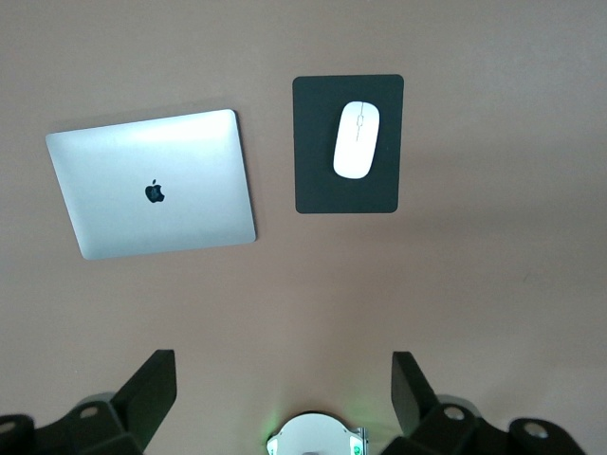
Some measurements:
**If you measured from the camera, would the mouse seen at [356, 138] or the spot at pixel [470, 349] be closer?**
mouse seen at [356, 138]

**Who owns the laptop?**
The photo can't tell.

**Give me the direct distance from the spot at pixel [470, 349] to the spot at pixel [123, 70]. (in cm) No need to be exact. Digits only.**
74

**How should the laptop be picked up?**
Keep it closed and grip it firmly by its edges without squeezing or bending it.

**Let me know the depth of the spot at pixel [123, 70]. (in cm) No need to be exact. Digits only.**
55

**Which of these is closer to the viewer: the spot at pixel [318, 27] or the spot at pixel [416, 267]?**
spot at pixel [318, 27]

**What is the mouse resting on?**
A dark mouse pad.

